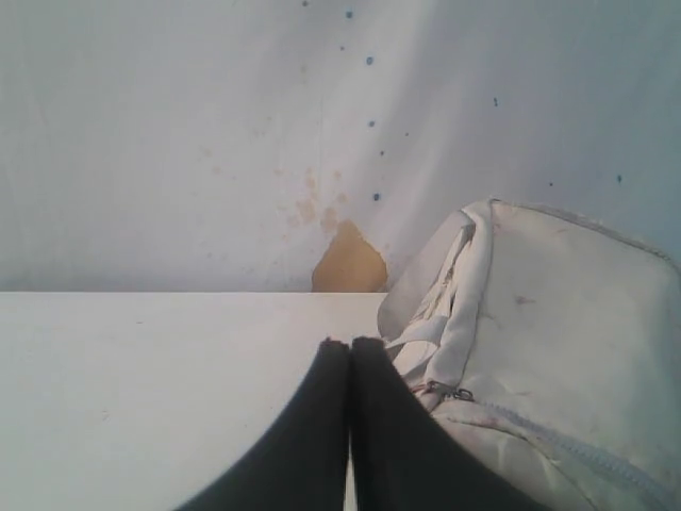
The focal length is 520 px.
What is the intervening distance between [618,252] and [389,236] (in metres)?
0.332

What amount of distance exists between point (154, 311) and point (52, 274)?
0.662ft

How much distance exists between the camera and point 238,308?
715 mm

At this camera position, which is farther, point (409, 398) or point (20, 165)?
point (20, 165)

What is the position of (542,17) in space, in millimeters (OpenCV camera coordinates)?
(253, -267, 659)

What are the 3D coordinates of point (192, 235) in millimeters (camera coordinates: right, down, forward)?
(-217, 6, 772)

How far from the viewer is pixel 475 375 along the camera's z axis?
1.033 feet

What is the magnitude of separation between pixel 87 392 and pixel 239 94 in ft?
1.294

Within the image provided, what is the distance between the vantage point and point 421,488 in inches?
2.52

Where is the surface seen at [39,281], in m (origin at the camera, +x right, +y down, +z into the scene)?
(-0.445, 0.074, 0.787)

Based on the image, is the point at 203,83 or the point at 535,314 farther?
the point at 203,83

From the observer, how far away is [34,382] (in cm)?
53.7

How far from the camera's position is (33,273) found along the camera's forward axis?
2.557ft

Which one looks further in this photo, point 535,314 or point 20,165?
point 20,165

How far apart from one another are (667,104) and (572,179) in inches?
5.92

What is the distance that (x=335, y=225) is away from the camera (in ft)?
2.551

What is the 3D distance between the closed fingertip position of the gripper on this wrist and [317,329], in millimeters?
549

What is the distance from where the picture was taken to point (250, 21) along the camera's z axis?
2.131ft

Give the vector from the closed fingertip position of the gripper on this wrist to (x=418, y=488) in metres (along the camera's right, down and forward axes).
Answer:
(0.008, -0.001, -0.056)

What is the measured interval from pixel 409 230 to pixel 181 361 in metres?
0.373

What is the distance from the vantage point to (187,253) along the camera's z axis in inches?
30.87

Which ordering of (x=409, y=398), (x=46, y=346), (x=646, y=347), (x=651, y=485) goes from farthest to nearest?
(x=46, y=346) > (x=646, y=347) > (x=651, y=485) > (x=409, y=398)

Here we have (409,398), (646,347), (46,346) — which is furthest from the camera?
(46,346)

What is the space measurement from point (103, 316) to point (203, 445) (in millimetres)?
305

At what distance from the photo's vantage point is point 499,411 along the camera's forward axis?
278mm

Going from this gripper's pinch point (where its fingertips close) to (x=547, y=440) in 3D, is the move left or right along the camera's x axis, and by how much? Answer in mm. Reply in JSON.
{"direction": "right", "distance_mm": 105}

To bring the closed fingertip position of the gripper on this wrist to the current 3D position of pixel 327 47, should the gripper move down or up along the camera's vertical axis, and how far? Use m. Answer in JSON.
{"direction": "up", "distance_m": 0.266}
